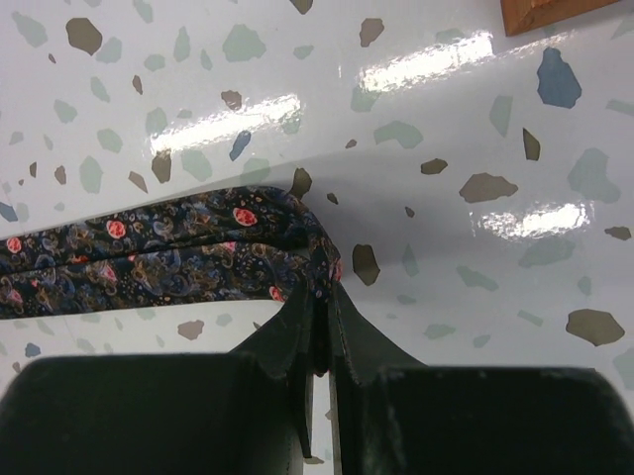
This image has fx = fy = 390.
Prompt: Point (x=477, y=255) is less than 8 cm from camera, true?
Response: No.

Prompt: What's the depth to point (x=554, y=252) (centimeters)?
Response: About 15.5 cm.

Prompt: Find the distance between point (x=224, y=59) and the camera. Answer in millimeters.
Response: About 170 mm.

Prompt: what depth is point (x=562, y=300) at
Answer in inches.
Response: About 6.3 in.

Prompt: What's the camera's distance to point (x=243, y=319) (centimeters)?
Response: About 21.4 cm.

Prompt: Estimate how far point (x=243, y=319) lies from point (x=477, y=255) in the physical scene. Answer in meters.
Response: About 0.126 m.

